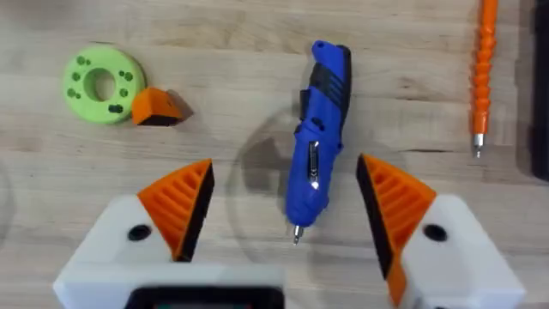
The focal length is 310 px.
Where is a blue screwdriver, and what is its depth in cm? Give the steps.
Position in the image: (327, 94)
Edges: (305, 226), (332, 45)
Size in the image = √((332 - 305)² + (226 - 45)²) = 183 px
True size ≈ 20.1 cm
Depth = focal length · true size / size in the image = 310 · 20.1 / 183 = 34.0 cm
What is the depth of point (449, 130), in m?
0.378
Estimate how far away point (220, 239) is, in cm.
38.8
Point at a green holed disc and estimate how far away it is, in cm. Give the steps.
Position in the image: (98, 60)
Edges: (83, 118), (119, 50)
Size in the image = √((119 - 83)² + (118 - 50)²) = 77 px
True size ≈ 8.8 cm
Depth = focal length · true size / size in the image = 310 · 8.8 / 77 = 35.4 cm
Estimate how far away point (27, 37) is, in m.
0.375
